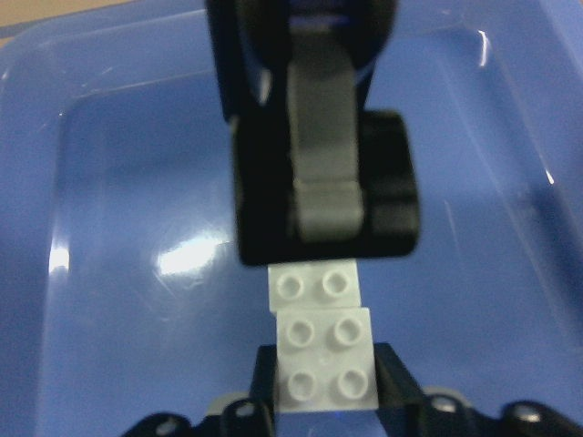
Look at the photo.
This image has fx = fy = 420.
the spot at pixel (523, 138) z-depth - 7.1 in
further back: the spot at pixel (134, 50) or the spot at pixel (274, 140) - the spot at pixel (134, 50)
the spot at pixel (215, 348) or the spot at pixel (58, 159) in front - the spot at pixel (215, 348)
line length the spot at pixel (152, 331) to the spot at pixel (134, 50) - 5.4 in
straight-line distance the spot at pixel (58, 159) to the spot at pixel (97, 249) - 2.1 in
